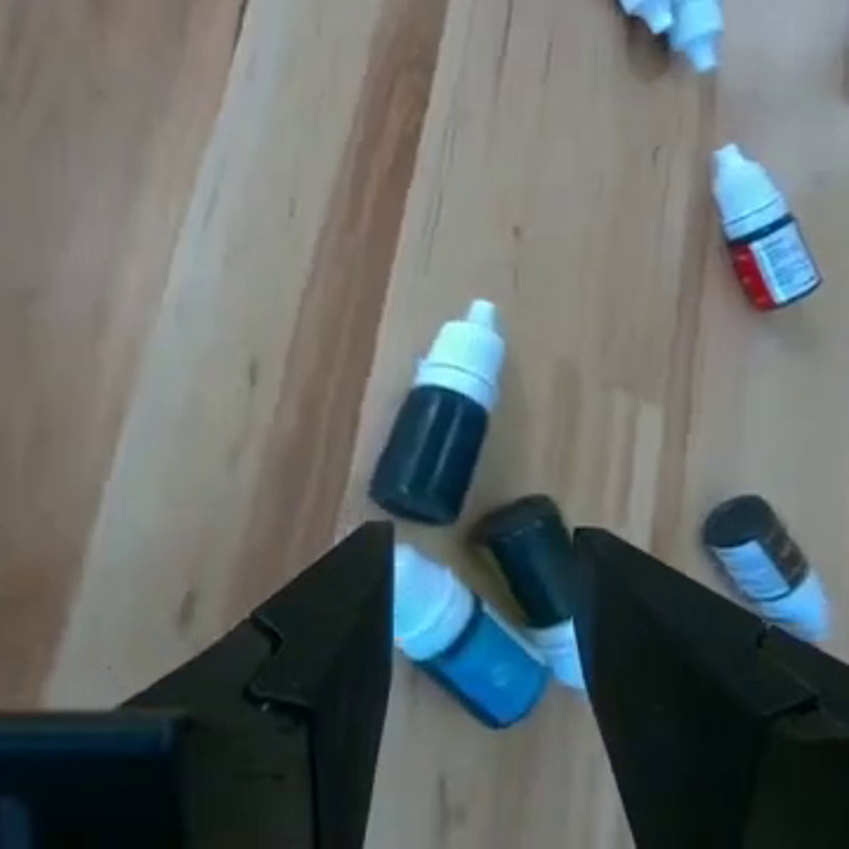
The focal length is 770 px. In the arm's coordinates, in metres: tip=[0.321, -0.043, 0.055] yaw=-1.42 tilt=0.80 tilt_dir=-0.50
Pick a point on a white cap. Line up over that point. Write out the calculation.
White cap: at (463, 359)
Where the gripper would land: (339, 583)
Offset right in the picture: about 0.018 m
Offset up in the picture: about 0.045 m
Picture right, in the arm's axes = (cos(yaw), sin(yaw)) = (cos(-1.42), sin(-1.42)) = (0.150, -0.989)
Picture up, in the arm's axes = (-sin(yaw), cos(yaw)) = (0.989, 0.150)
Move = offset right * picture right + offset up * picture up = 0.018 * (0.150, -0.989) + 0.045 * (0.989, 0.150) = (0.047, -0.011) m
New position = tip + move = (0.321, -0.043) + (0.047, -0.011) = (0.368, -0.054) m
Distance to move = sqrt(0.047^2 + (-0.011)^2) = 0.048 m
Already lined up (within 0.02 m)? 0.048 >= 0.02, so no
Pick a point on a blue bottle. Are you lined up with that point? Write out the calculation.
Blue bottle: at (465, 654)
Where the gripper would land: (339, 583)
Offset right in the picture: about 0.020 m
Offset up in the picture: about -0.013 m
Picture right, in the arm's axes = (cos(yaw), sin(yaw)) = (cos(-1.42), sin(-1.42)) = (0.150, -0.989)
Picture up, in the arm's axes = (-sin(yaw), cos(yaw)) = (0.989, 0.150)
Move = offset right * picture right + offset up * picture up = 0.020 * (0.150, -0.989) + (-0.013) * (0.989, 0.150) = (-0.010, -0.022) m
New position = tip + move = (0.321, -0.043) + (-0.010, -0.022) = (0.311, -0.065) m
Distance to move = sqrt((-0.010)^2 + (-0.022)^2) = 0.024 m
Lined up (within 0.02 m)? 0.024 >= 0.02, so no
